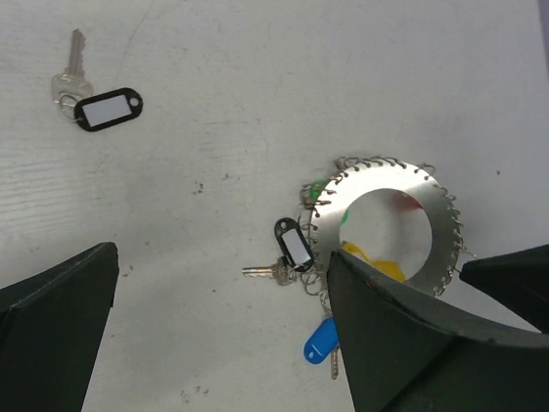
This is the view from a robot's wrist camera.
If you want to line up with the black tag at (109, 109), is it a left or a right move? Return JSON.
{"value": "left"}
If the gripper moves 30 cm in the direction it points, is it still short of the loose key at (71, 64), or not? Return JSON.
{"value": false}
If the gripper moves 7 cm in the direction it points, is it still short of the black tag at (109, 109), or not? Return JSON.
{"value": true}
